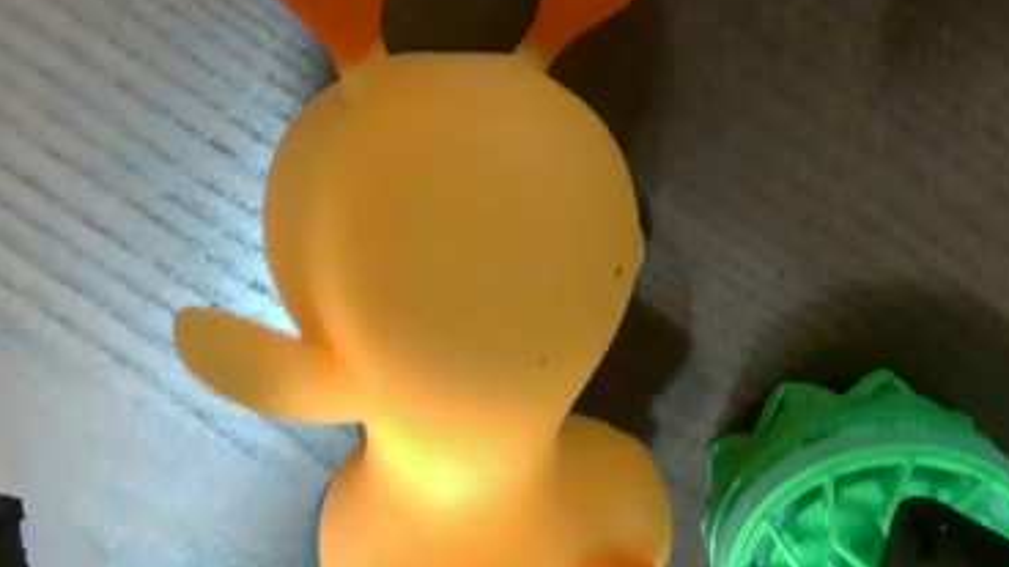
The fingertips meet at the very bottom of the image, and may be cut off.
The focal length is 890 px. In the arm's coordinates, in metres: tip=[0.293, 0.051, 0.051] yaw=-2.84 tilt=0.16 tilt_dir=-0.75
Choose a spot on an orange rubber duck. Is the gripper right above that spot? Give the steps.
Orange rubber duck: at (448, 206)
Spot straight below the gripper: (444, 446)
Offset right in the image ≈ 0.000 m
Offset up in the image ≈ 0.033 m
Image right, in the arm's axes = (cos(yaw), sin(yaw)) = (cos(-2.84), sin(-2.84)) = (-0.955, -0.297)
Image up, in the arm's axes = (-sin(yaw), cos(yaw)) = (0.297, -0.955)
Move = offset right × image right + offset up × image up = 0.000 × (-0.955, -0.297) + 0.033 × (0.297, -0.955) = (0.010, -0.032) m
New position = tip + move = (0.293, 0.051) + (0.010, -0.032) = (0.303, 0.019) m
Distance to move = √(0.010² + (-0.032)²) = 0.034 m
Lined up (within 0.02 m)? 0.034 ≥ 0.02, so no
